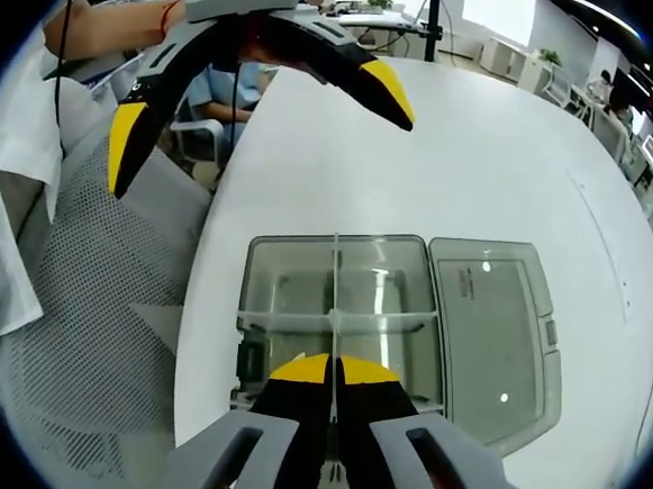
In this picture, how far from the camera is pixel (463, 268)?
15.2 centimetres
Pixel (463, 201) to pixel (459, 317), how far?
13.7 centimetres
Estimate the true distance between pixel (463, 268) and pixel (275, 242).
13.4 centimetres
